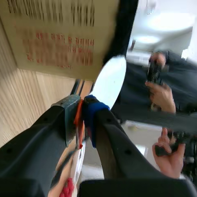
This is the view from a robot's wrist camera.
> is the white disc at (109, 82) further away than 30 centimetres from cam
No.
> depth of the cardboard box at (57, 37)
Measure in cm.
13.8 centimetres.
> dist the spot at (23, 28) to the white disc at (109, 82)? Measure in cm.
9.2 centimetres.
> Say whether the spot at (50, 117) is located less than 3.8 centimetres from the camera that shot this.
No.
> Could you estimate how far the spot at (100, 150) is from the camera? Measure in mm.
91 millimetres.
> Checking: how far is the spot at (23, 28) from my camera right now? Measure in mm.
141 millimetres.
